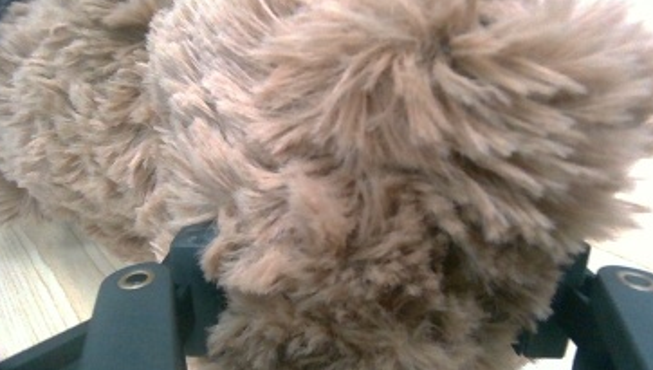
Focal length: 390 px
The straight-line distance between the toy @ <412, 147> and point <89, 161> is 12.1 cm.
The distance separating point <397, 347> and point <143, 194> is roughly 8.6 cm.
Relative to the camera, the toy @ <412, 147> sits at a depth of 6.2 cm.
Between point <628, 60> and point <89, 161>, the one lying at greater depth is point <89, 161>.
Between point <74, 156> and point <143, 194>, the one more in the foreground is point <143, 194>.
